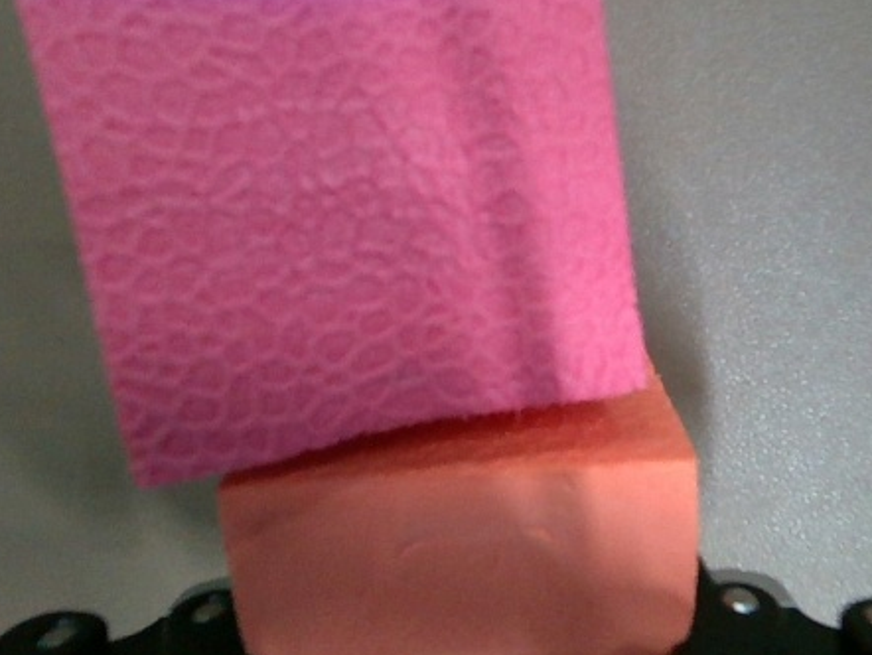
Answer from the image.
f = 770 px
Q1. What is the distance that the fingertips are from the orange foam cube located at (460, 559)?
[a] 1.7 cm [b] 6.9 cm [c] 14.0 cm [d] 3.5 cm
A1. [b] 6.9 cm

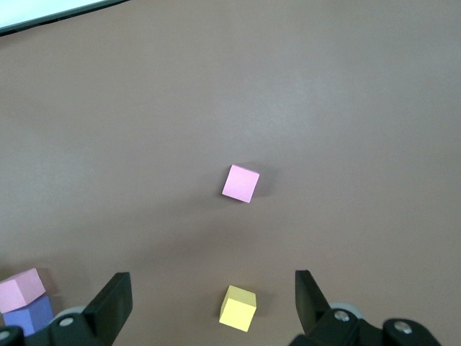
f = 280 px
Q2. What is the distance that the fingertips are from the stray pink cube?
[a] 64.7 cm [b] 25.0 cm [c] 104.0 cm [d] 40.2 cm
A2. [d] 40.2 cm

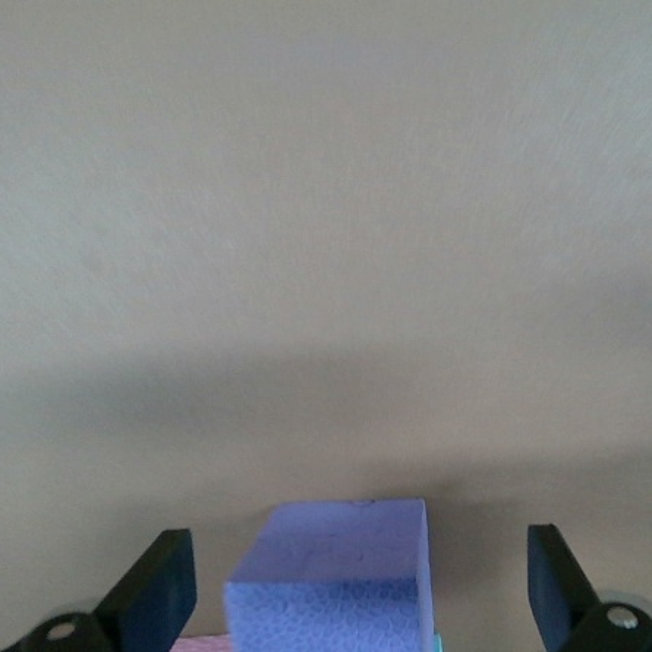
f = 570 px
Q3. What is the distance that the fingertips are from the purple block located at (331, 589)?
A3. 1.8 cm

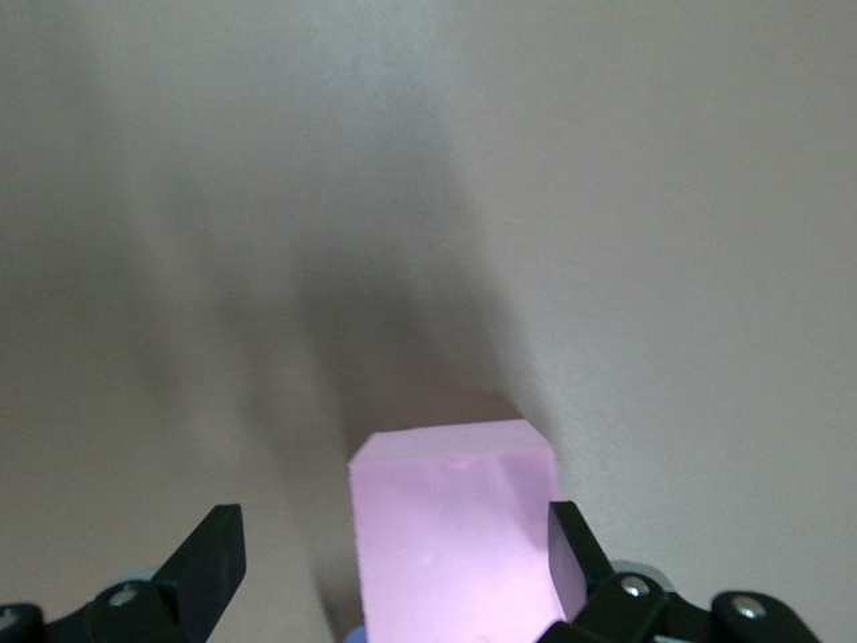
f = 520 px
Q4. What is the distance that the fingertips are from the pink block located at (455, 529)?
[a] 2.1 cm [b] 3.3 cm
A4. [a] 2.1 cm

